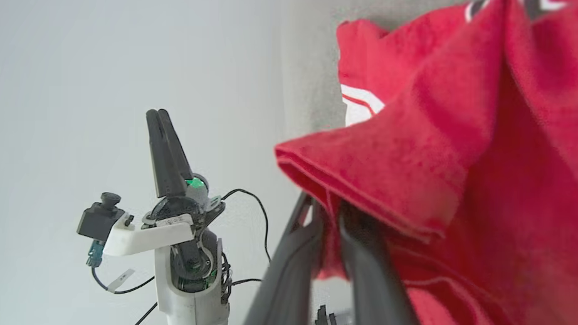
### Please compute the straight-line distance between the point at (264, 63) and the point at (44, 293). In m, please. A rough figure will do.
0.87

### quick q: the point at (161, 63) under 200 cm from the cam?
yes

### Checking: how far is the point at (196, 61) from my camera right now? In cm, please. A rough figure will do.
90

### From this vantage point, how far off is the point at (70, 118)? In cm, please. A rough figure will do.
86

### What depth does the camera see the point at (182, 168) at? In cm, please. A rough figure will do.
32

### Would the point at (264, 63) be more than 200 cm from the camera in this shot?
no

